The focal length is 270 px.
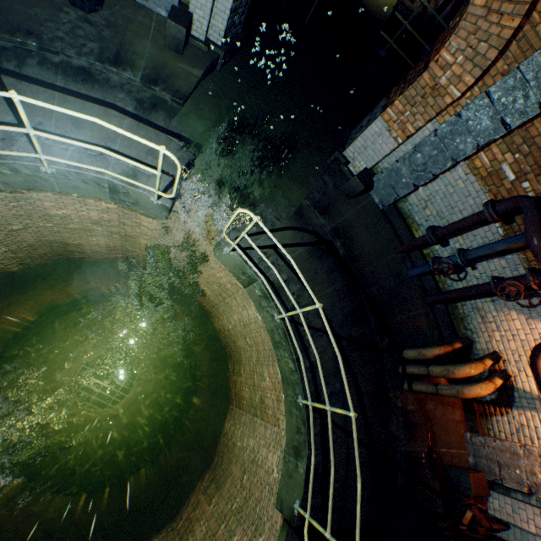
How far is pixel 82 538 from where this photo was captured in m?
7.87

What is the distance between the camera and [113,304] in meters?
13.0

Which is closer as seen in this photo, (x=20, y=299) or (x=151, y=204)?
(x=151, y=204)

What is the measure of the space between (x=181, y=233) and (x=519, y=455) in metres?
7.24

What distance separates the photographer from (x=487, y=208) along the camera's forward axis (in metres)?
4.28

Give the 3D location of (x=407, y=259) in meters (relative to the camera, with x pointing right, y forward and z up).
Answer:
(3.01, 5.93, 0.25)

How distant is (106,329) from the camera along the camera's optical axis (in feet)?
42.5

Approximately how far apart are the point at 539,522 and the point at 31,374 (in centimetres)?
1577

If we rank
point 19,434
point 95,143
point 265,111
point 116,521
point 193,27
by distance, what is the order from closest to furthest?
point 95,143
point 193,27
point 265,111
point 116,521
point 19,434

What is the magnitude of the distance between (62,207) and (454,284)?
7948 mm

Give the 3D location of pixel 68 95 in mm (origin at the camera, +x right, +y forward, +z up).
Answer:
(-3118, 4184, 2700)

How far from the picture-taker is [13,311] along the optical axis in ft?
30.6

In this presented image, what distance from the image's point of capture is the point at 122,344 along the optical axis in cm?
1320

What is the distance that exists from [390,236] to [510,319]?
2.56 m

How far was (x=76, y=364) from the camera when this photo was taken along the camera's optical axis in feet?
39.5

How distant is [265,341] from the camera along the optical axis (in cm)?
623

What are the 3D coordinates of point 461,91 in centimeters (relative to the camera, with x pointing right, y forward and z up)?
(288, 407, 269)

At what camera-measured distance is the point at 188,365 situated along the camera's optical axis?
13445mm

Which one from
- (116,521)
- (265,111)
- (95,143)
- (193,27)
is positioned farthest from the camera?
(116,521)

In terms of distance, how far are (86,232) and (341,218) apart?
5936 millimetres

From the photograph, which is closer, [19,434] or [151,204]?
[151,204]

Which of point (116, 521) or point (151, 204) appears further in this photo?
point (116, 521)

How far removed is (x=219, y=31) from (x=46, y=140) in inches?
146
